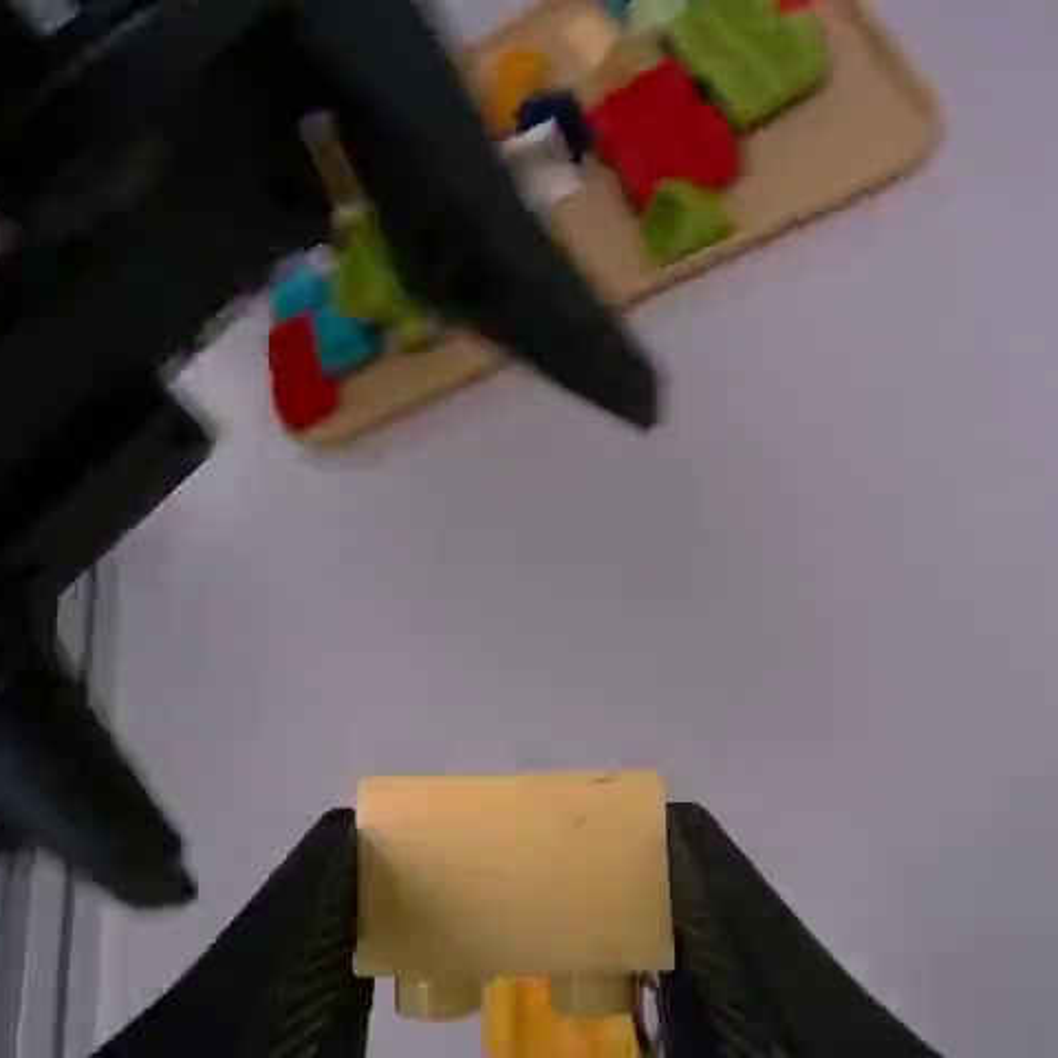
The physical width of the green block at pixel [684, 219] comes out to 4.2 cm.
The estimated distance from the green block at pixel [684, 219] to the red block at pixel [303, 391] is 22.8 cm.
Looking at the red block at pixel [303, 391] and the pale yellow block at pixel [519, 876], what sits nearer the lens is the pale yellow block.
